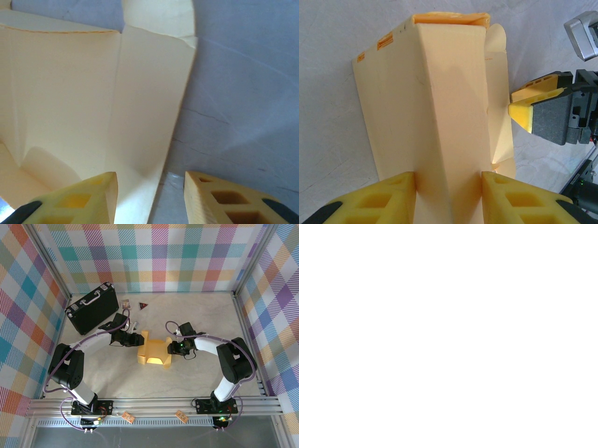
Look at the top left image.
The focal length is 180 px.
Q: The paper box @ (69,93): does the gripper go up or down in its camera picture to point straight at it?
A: up
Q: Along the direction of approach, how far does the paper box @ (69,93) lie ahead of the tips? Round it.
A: about 5 cm
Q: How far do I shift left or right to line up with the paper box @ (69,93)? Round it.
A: left 5 cm
